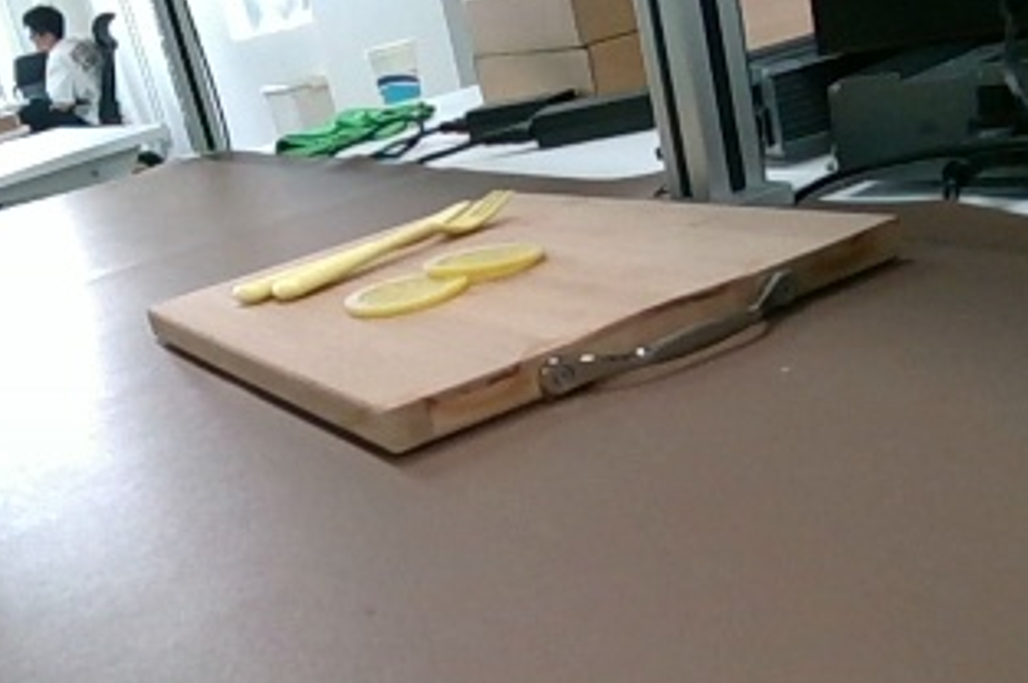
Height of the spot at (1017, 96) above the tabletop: 3.9 cm
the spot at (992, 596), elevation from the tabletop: 0.0 cm
